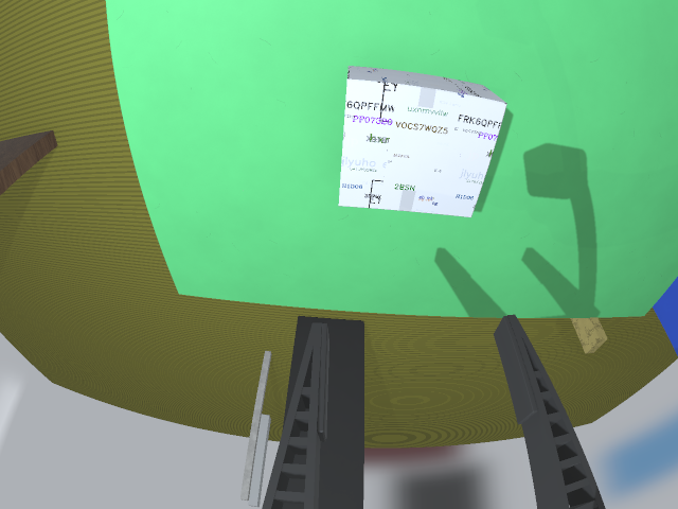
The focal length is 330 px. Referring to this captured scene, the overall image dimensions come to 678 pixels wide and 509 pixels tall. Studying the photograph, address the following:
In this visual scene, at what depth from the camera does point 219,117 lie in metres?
0.226

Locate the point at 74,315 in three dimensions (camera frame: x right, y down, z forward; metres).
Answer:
(-2.125, 0.490, 2.016)

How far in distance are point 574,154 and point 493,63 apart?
0.377ft

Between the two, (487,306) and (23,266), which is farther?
(23,266)

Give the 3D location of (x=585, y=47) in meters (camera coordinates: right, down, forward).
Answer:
(0.186, -0.157, 0.164)

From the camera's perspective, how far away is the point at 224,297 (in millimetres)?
374

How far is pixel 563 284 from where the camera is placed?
33.9 cm

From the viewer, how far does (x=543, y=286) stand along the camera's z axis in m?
0.342

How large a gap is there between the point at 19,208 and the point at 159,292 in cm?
108.3

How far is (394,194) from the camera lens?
217mm

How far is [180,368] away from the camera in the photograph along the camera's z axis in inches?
94.19

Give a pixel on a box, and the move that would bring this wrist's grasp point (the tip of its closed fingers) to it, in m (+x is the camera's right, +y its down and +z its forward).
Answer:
[416, 141], offset (0.016, -0.099, 0.063)

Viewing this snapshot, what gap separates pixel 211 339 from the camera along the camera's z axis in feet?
6.618

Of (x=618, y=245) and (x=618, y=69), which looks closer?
(x=618, y=69)

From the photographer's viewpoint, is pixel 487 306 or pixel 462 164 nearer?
pixel 462 164

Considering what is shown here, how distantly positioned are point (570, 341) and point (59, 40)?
11.068ft

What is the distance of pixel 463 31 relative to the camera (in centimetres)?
17.5

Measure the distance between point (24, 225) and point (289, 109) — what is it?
7.379 feet
